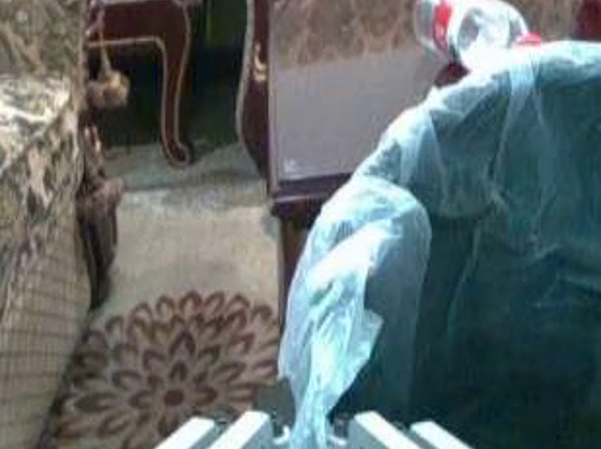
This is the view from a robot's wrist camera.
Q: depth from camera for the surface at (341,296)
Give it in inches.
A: ~7.0 in
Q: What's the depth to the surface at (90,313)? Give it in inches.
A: ~53.0 in
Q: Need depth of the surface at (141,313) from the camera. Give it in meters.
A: ~1.351 m
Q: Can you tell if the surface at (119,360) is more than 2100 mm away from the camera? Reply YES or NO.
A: NO
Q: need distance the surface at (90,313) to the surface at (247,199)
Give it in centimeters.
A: ~51.8 cm
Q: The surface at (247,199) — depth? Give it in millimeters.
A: ~1711 mm
